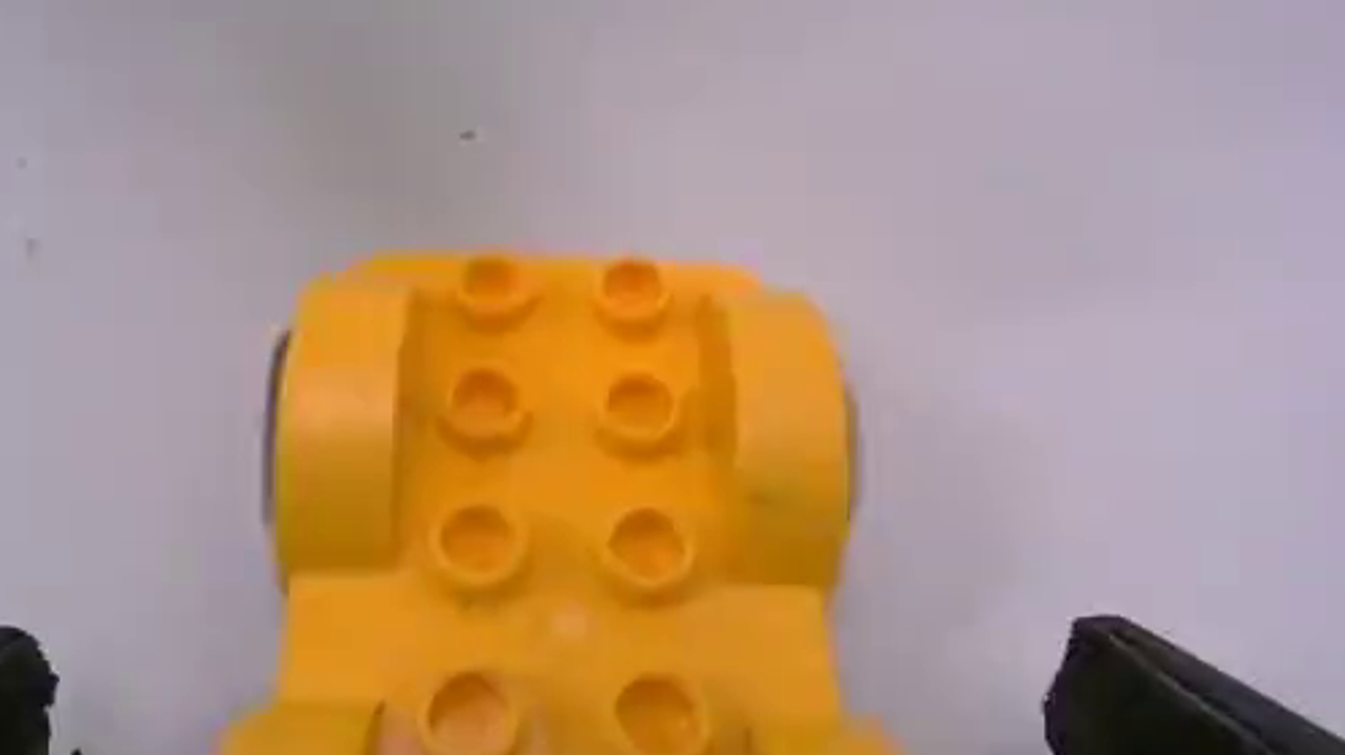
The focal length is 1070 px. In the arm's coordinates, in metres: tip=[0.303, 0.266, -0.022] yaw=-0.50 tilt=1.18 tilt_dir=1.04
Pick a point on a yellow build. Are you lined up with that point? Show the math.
Yellow build: pixel (556, 715)
Where the gripper would land, going straight down: (557, 683)
Gap right in the image: about 0.000 m
Gap up in the image: about -0.004 m
Image right, in the arm's axes = (cos(yaw), sin(yaw)) = (cos(-0.50), sin(-0.50)) = (0.878, -0.479)
Image up, in the arm's axes = (-sin(yaw), cos(yaw)) = (0.479, 0.878)
Move = gap right * image right + gap up * image up = 0.000 * (0.878, -0.479) + (-0.004) * (0.479, 0.878) = (-0.002, -0.004) m
Target = tip + move = (0.303, 0.266) + (-0.002, -0.004) = (0.301, 0.262) m
Length of the move = sqrt((-0.002)^2 + (-0.004)^2) = 0.004 m
Lined up (within 0.02 m)? 0.004 < 0.02, so yes
